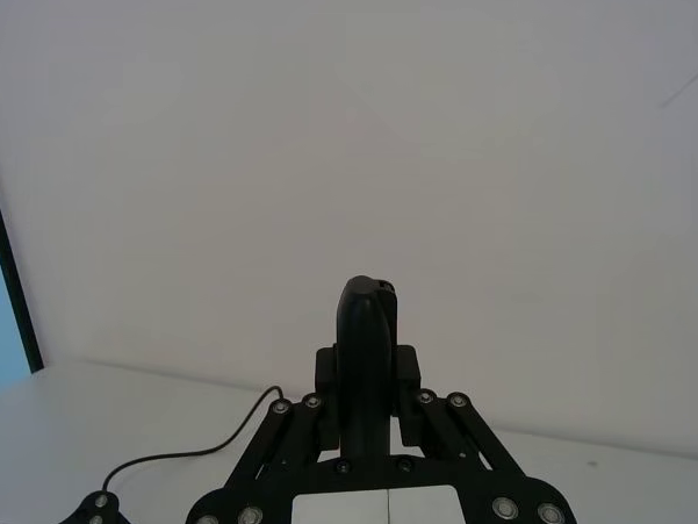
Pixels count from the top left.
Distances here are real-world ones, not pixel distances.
[request] Distance from the spot at pixel x=573, y=173 to the spot at pixel x=649, y=126?
[reply] 6.7 centimeters
[request] Which one is less deep in the scene, the spot at pixel x=469, y=335 or the spot at pixel x=109, y=144?
[reply] The spot at pixel x=469, y=335
[request] closest to cam between the spot at pixel x=69, y=313 and the spot at pixel x=649, y=126?
[reply] The spot at pixel x=649, y=126
[request] Measure the spot at pixel x=317, y=217 to the spot at pixel x=69, y=313, straight line.
[reply] 46.4 centimeters
[request] I'm trying to tell which is farther from the camera, the spot at pixel x=573, y=173 or the spot at pixel x=317, y=217.
[reply] The spot at pixel x=317, y=217
[request] distance camera the spot at pixel x=383, y=257
[reply] 49.0 centimeters
[request] For the log: distance between the spot at pixel x=383, y=257 and the spot at pixel x=469, y=335?
[reply] 12.3 centimeters
